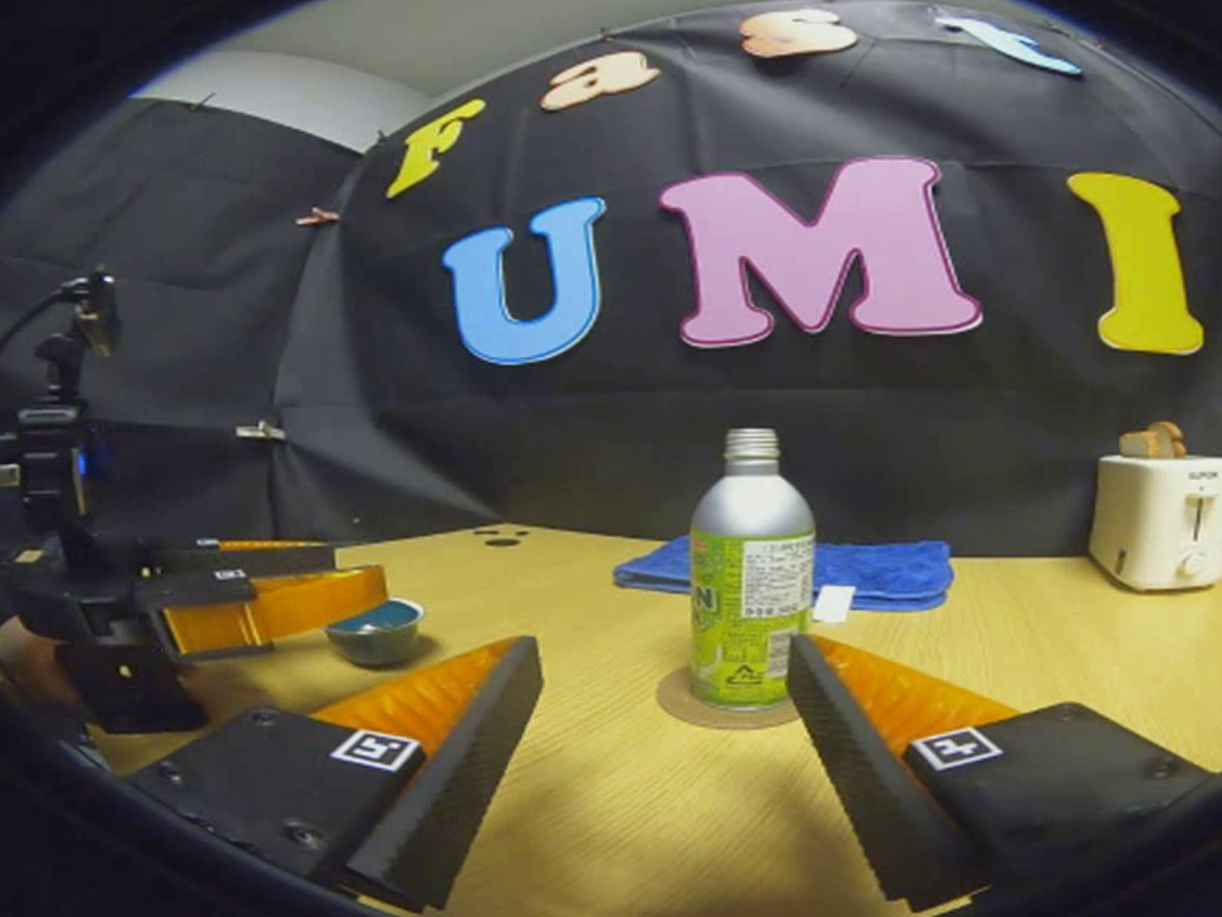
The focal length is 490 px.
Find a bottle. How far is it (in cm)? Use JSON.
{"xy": [749, 591], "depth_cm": 22.6}
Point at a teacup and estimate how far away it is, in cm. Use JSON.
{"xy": [374, 634], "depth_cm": 27.0}
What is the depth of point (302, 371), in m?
0.60
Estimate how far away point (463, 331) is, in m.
0.70
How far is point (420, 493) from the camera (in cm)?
78.2
